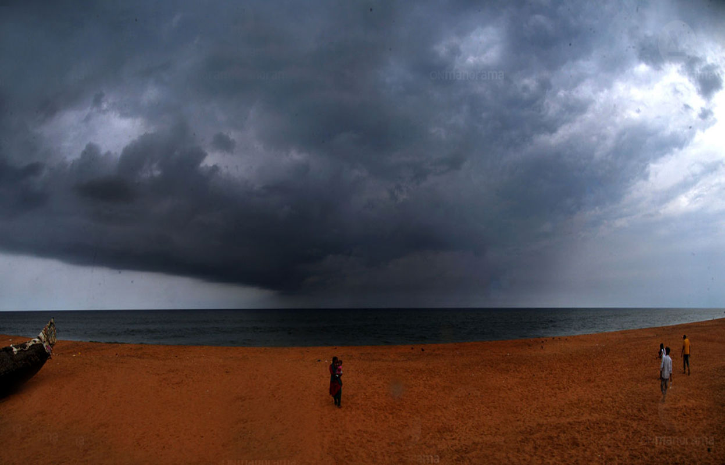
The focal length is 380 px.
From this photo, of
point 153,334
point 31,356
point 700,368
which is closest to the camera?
point 31,356

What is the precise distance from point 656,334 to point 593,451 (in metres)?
38.9

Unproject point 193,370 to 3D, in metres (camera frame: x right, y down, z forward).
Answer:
(-9.03, 7.40, 20.17)

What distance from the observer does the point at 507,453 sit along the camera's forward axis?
10.4m

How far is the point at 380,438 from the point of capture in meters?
11.9

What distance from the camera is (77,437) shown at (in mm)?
12070

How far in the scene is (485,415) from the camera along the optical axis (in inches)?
524

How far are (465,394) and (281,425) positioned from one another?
7.79 m

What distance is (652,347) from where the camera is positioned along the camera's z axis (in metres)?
26.9

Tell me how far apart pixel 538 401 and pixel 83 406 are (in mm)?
17406

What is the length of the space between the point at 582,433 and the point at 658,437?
1920 millimetres

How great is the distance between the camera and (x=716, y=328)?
39.9m

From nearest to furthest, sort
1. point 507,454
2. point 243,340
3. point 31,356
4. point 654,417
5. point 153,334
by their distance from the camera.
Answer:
point 507,454
point 654,417
point 31,356
point 243,340
point 153,334

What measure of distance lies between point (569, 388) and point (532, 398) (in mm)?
2496

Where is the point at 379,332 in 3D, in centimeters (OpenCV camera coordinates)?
(297, 1757, 6638)

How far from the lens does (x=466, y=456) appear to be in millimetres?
10336

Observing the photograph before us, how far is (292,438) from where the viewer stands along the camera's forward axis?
1195cm

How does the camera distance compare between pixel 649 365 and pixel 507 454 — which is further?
pixel 649 365

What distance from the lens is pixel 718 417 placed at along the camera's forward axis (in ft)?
39.2

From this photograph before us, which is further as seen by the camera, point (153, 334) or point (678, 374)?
point (153, 334)

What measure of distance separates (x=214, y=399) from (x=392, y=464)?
860 centimetres

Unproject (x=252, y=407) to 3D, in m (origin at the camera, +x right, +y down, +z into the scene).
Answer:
(-4.25, 6.76, 14.57)

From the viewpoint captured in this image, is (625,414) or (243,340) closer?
(625,414)
